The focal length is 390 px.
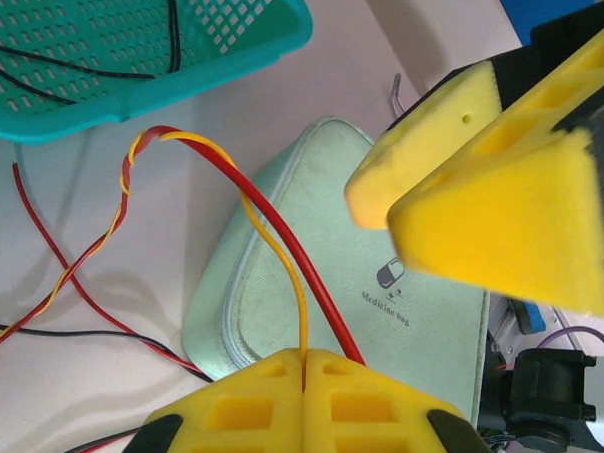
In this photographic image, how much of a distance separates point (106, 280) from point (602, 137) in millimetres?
299

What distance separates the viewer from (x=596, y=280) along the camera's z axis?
0.219 feet

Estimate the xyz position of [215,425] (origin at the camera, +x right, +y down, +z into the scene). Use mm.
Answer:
(-14, 33, 64)

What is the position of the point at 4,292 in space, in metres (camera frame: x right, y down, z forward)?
(-0.192, 0.043, 0.249)

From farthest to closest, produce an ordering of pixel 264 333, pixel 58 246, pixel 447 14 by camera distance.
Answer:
pixel 447 14, pixel 58 246, pixel 264 333

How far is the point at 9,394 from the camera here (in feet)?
0.784

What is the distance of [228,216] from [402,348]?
0.611ft

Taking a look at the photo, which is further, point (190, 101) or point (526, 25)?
point (526, 25)

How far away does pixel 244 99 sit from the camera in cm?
39.9

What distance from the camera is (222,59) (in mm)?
263

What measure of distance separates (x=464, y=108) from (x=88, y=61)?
31.0 cm

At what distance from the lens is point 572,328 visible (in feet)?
1.785

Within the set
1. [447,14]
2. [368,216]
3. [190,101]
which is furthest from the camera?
[447,14]

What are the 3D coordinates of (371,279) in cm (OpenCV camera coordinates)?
(5.6, 4.3, 32.1)

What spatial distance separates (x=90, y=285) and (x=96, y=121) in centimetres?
12.9

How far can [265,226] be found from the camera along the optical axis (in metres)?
0.271

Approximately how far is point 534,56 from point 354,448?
0.415 feet

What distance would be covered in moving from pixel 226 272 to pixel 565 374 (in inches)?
12.95

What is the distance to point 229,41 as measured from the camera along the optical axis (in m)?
0.369

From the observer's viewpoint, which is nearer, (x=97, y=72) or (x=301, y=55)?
(x=97, y=72)

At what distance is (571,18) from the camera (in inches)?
4.42

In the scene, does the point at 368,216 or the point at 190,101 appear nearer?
the point at 368,216

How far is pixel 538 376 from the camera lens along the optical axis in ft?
1.236
